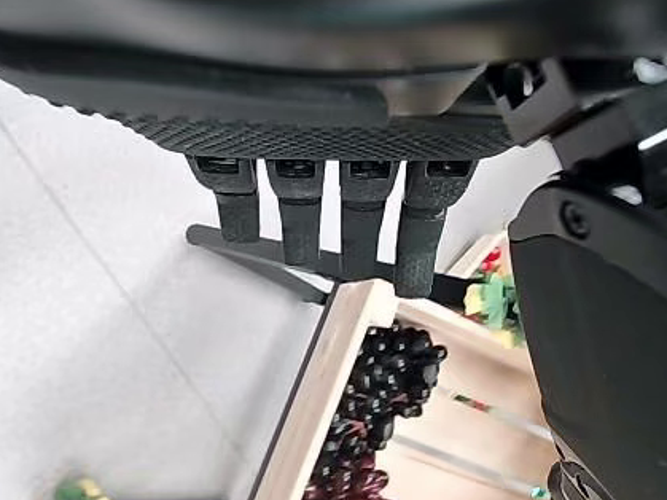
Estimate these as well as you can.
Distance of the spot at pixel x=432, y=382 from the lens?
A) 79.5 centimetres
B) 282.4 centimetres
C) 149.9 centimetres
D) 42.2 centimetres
D) 42.2 centimetres

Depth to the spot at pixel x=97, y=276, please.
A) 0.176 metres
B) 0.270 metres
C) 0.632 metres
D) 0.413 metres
C) 0.632 metres

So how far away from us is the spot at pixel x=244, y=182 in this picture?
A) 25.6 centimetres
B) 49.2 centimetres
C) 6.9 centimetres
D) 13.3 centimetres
D) 13.3 centimetres

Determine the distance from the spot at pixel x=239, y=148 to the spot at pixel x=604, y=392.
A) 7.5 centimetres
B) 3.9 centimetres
A) 7.5 centimetres

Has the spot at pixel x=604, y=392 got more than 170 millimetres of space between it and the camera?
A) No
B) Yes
A) No

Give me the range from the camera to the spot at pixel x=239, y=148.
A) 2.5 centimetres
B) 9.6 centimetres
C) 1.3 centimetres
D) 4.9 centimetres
B) 9.6 centimetres

